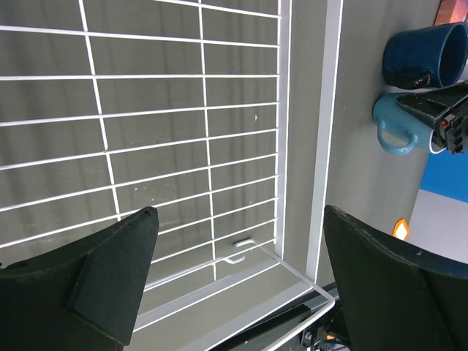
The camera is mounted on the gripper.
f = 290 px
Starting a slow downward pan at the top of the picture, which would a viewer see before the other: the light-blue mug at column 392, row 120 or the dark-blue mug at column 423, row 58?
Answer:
The dark-blue mug.
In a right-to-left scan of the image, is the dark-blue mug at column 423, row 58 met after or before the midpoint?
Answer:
Before.
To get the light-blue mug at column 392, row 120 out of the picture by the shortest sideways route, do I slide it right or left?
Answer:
Right.
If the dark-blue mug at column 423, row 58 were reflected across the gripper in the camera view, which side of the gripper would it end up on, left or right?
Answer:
Left.
